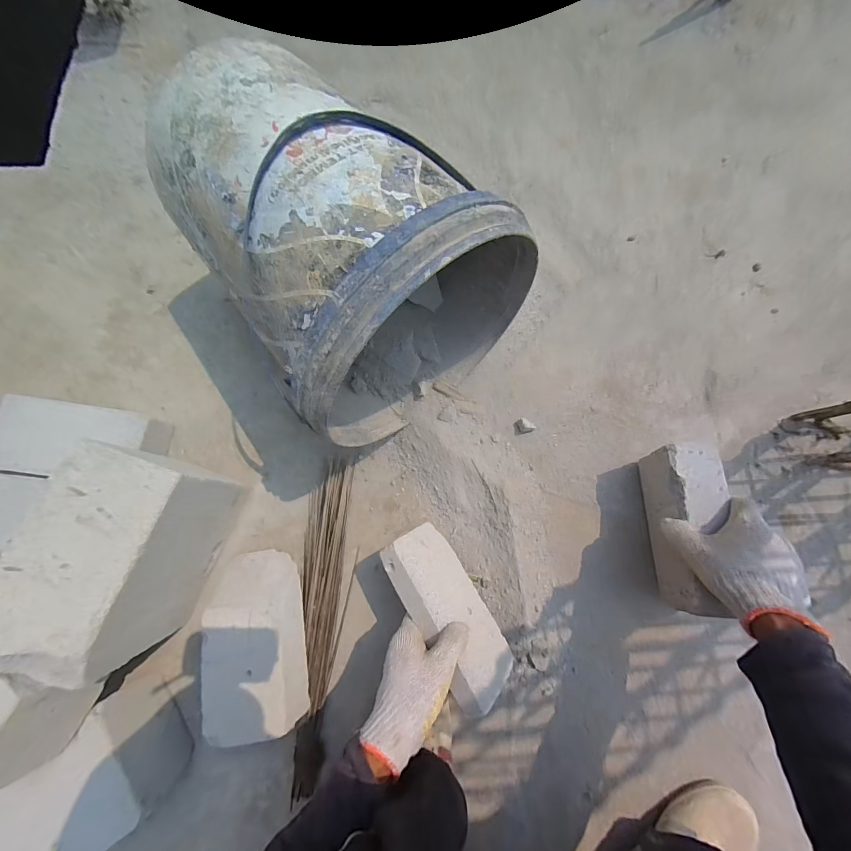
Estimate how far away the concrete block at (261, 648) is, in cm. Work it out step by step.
Opposite edges: (250, 552), (257, 744)
Real size ~ 24.4 cm
Apparent size = sqrt((257 - 250)**2 + (744 - 552)**2) = 192 px
Focal length ~ 370 px
Depth = focal length * real size / apparent size = 370 * 24.4 / 192 = 47.0 cm
